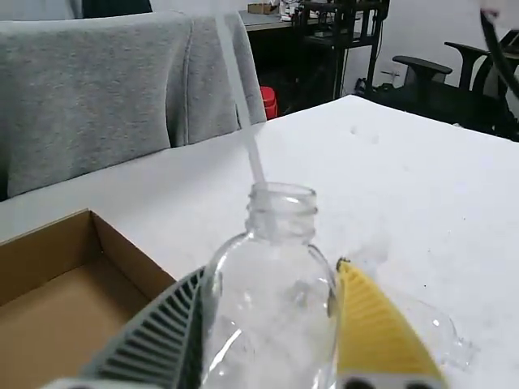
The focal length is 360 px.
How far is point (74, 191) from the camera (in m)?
0.480
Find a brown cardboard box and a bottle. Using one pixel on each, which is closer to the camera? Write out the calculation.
Brown cardboard box: at (75, 279), depth ≈ 33.7 cm
Bottle: at (269, 292), depth ≈ 10.5 cm
Depths: 10.5 < 33.7
Answer: bottle
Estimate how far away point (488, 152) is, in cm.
53.2
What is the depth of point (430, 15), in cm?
222.0
